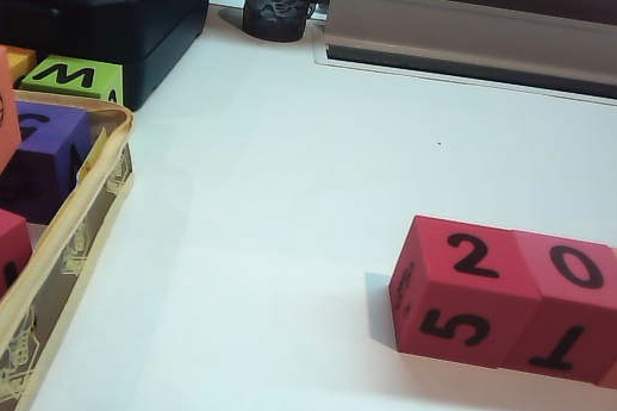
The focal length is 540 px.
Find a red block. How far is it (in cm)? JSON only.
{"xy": [466, 297], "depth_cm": 24.6}
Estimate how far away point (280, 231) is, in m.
0.340
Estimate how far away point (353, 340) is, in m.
0.276
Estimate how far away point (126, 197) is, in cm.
35.0
